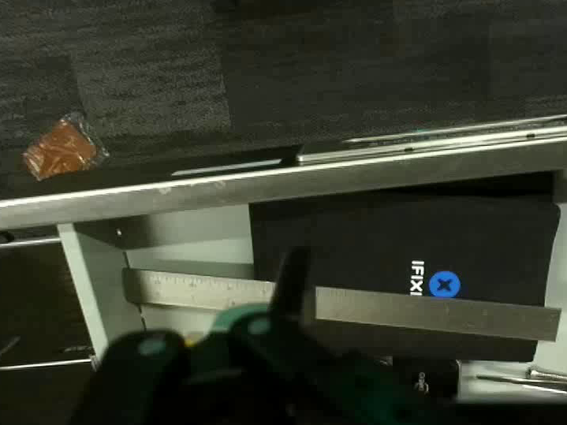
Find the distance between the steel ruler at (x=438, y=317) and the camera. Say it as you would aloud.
Three hundred eighty-seven millimetres
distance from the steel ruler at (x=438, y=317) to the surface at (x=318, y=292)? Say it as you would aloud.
Eighty-six millimetres
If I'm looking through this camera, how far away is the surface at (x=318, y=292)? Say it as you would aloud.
Four hundred three millimetres
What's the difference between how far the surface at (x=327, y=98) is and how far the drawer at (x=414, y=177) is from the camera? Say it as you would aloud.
Nine hundred thirty-four millimetres
